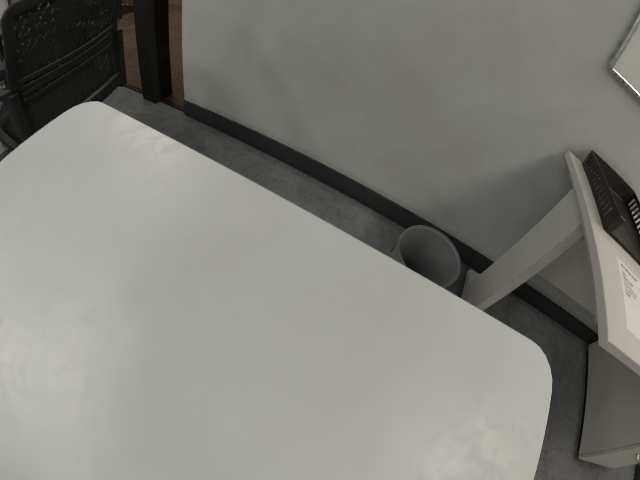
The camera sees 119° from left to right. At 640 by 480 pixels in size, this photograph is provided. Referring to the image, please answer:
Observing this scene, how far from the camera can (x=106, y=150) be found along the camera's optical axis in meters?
0.32

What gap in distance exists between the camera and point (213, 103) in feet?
4.57

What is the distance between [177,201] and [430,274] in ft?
3.39

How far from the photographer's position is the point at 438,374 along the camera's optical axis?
254 mm

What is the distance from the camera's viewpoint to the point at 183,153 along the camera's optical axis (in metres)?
0.34

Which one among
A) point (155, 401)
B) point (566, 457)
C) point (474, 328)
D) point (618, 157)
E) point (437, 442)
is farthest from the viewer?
point (566, 457)

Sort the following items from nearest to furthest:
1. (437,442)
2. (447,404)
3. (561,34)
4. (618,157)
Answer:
(437,442) < (447,404) < (561,34) < (618,157)

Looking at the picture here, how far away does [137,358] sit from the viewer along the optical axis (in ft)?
0.68

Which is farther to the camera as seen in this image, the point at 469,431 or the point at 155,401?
the point at 469,431

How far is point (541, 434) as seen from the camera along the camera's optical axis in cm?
22.7

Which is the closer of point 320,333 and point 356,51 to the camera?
point 320,333

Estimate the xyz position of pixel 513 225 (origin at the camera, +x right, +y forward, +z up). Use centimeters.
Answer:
(78.9, 108.2, 5.9)

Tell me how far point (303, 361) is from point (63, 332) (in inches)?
8.62

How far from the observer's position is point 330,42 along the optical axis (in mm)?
932

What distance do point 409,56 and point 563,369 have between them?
5.199 ft

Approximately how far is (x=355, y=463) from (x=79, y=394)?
0.23 meters

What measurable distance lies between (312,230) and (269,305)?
3.71 inches

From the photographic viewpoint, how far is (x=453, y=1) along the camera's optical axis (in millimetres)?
651

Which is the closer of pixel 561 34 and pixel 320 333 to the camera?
pixel 320 333

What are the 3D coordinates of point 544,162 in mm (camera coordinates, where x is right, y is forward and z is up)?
(780, 846, 269)

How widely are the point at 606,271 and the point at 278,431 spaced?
688mm

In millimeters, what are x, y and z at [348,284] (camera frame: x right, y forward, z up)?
(27, 290, -42)

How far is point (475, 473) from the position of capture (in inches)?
7.89
